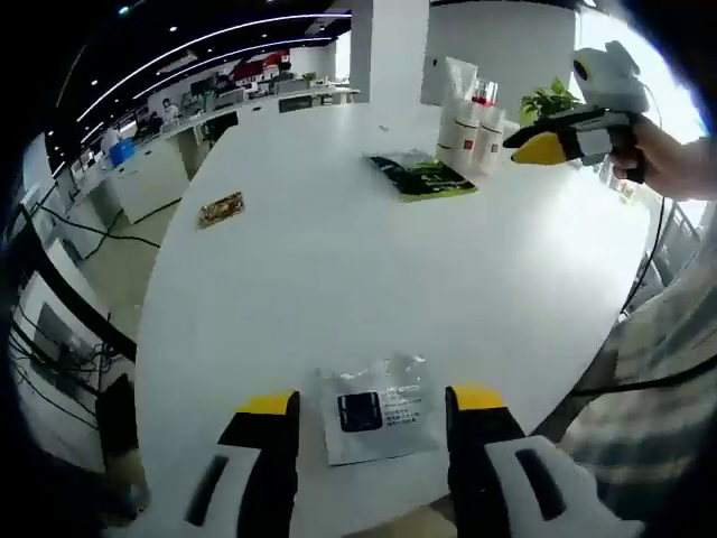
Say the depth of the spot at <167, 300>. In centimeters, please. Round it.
15 centimeters.
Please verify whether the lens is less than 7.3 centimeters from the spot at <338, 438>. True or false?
False.
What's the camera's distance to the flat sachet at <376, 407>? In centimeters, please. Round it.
12 centimeters.
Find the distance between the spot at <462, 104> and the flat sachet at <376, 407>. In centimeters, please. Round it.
37 centimeters.
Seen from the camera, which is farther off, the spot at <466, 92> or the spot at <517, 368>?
The spot at <466, 92>.
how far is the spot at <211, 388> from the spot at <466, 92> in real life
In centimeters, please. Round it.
44 centimeters.
